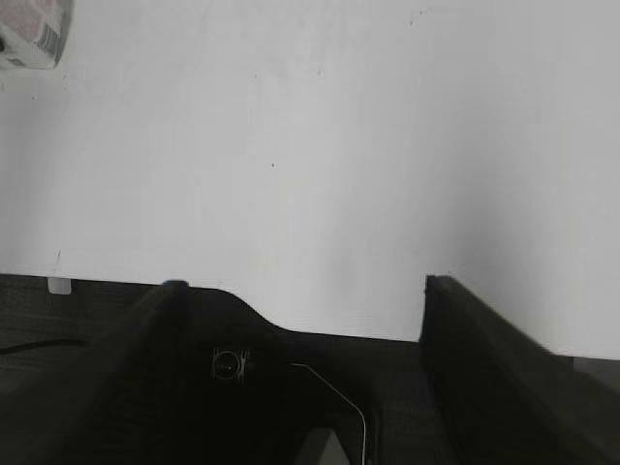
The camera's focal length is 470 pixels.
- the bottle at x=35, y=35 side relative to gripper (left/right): Left.
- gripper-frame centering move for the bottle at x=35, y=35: 0.20m to the left and 0.05m up.
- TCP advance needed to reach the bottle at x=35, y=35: 0.29m.
